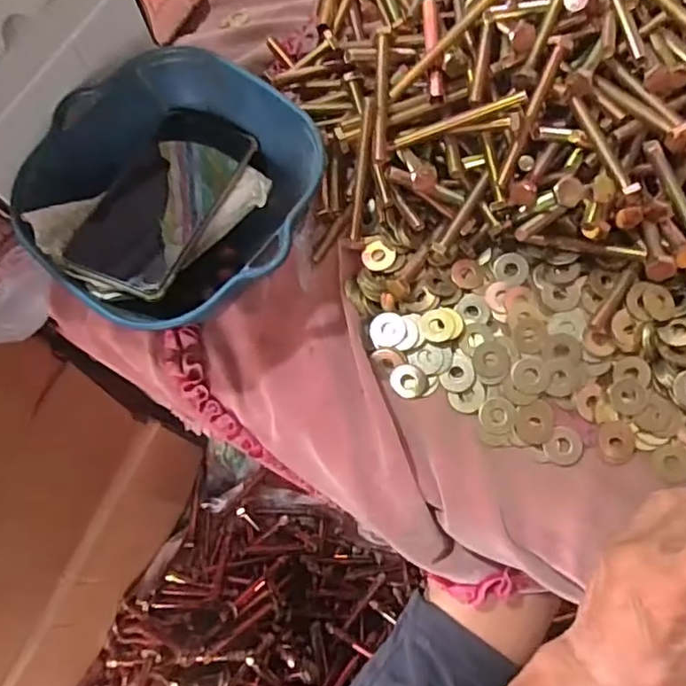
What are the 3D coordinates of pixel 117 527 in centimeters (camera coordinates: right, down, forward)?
(-26.6, 21.8, 71.2)

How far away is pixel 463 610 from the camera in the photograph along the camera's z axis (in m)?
0.449

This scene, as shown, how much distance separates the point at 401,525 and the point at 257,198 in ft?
0.828

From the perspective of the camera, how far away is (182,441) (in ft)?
2.577

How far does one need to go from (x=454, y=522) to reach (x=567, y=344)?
0.464 feet

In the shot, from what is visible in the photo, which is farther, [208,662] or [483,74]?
[208,662]

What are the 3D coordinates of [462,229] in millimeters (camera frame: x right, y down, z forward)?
(86, -82, 425)

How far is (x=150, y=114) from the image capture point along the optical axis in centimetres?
45.0

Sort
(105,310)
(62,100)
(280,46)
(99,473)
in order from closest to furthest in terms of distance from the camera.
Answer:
(105,310), (62,100), (280,46), (99,473)

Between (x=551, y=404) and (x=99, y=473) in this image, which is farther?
(x=99, y=473)

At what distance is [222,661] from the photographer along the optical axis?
680 mm

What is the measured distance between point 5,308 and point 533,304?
1.137 feet

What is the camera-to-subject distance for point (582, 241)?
0.403m

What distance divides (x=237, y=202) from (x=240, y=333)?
9.6cm

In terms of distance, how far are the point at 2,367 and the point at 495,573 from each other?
393mm

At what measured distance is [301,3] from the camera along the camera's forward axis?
1.754 ft

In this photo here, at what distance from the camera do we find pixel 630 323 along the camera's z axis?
1.292 ft

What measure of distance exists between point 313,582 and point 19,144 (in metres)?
0.594

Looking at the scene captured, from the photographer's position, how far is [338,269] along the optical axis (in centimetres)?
44.6

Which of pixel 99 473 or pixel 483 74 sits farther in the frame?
pixel 99 473

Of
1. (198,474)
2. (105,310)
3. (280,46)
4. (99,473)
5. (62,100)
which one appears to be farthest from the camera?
(198,474)

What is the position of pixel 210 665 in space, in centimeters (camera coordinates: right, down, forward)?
(-14.8, 35.9, 67.4)

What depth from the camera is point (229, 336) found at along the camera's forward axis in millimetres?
436
